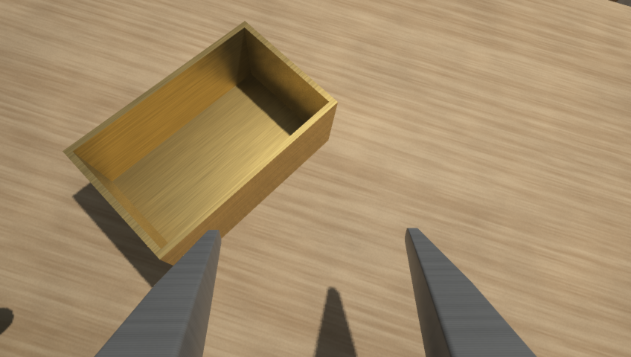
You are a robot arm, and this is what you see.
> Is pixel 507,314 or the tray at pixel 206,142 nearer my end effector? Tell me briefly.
closer: the tray at pixel 206,142
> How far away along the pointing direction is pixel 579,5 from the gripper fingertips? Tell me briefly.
0.19 m along the approach axis.
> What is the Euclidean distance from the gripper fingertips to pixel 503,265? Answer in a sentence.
I estimate 0.12 m.
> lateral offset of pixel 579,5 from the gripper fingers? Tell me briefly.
0.19 m to the right, approximately.
